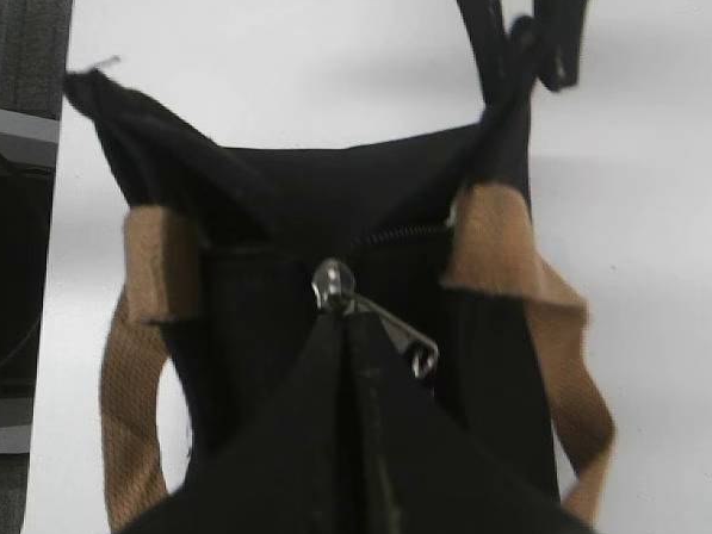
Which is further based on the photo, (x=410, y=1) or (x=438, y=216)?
(x=410, y=1)

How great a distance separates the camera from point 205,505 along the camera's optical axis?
0.062 metres

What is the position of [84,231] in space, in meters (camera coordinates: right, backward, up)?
(-0.147, -0.318, 0.019)

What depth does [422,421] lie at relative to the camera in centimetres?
8.2

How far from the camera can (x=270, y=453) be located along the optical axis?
0.073m

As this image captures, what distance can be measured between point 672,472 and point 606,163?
155mm

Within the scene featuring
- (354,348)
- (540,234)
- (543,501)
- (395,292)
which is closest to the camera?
(543,501)

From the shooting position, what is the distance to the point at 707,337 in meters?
0.295

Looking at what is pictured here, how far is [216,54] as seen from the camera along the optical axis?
322mm

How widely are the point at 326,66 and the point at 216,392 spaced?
23.5 centimetres

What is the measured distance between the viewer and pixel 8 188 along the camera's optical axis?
1.828ft

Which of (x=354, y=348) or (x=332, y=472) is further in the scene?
(x=354, y=348)

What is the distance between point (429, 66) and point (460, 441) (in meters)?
0.272

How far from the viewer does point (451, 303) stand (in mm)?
129

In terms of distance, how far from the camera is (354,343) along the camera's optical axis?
0.339 ft

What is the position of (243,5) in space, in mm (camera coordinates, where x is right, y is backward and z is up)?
(-63, -323, 146)

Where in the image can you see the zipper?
(396, 331)

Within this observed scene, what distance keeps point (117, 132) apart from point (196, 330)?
0.147 feet
